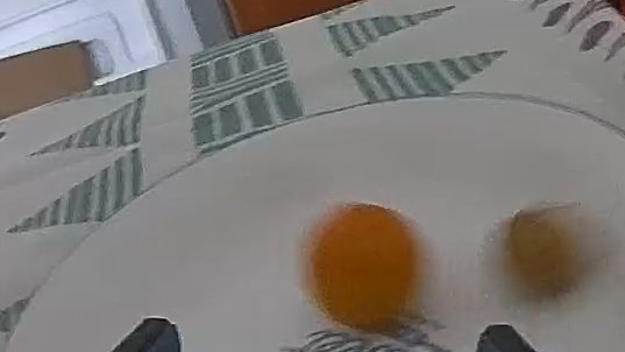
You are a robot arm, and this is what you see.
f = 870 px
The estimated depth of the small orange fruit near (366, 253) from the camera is 250 mm.
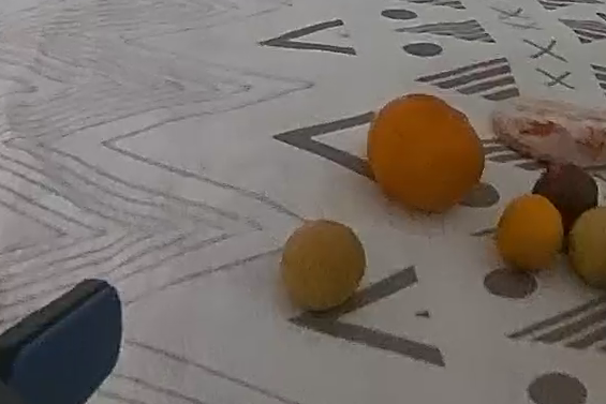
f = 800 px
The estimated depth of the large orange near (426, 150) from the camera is 268 mm.
